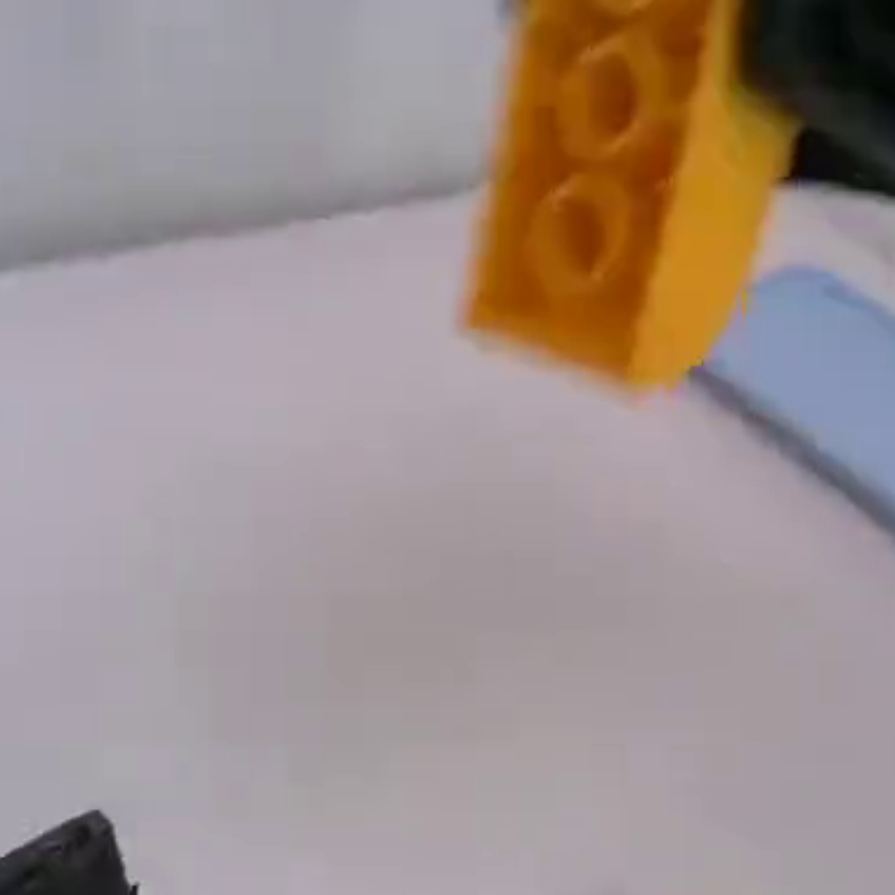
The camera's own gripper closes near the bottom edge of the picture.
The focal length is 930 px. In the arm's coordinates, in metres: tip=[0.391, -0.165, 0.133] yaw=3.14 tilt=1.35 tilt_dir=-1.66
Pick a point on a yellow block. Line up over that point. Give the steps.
Yellow block: at (638, 164)
Spot straight below the gripper: below the image
Error right in the image ≈ -0.009 m
Error up in the image ≈ 0.074 m
Image right, in the arm's axes = (cos(yaw), sin(yaw)) = (cos(3.14), sin(3.14)) = (-1.000, 0.002)
Image up, in the arm's axes = (-sin(yaw), cos(yaw)) = (-0.002, -1.000)
Move = error right · image right + error up · image up = -0.009 · (-1.000, 0.002) + 0.074 · (-0.002, -1.000) = (0.009, -0.074) m
New position = tip + move = (0.391, -0.165) + (0.009, -0.074) = (0.400, -0.239) m
Distance to move = √(0.009² + (-0.074)²) = 0.075 m
Already lined up (within 0.02 m)? 0.075 ≥ 0.02, so no
